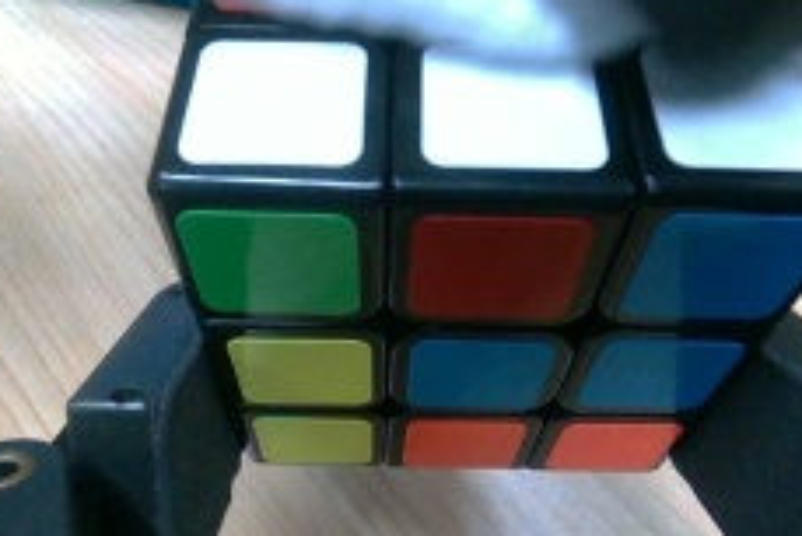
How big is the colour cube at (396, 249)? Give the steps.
Real size ≈ 5.3 cm
Edge pixels: (167, 228), (798, 288)
Apparent size = √((798 − 167)² + (288 − 228)²) = 634 px
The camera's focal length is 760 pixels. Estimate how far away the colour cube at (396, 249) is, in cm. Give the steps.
Depth = focal length × real size / apparent size = 760 × 5.3 / 634 = 6.4 cm
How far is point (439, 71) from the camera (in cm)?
6.2
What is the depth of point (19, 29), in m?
0.259
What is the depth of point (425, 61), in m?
0.063
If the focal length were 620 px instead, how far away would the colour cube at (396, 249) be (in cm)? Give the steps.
Depth = focal length × real size / apparent size = 620 × 5.3 / 634 = 5.2 cm
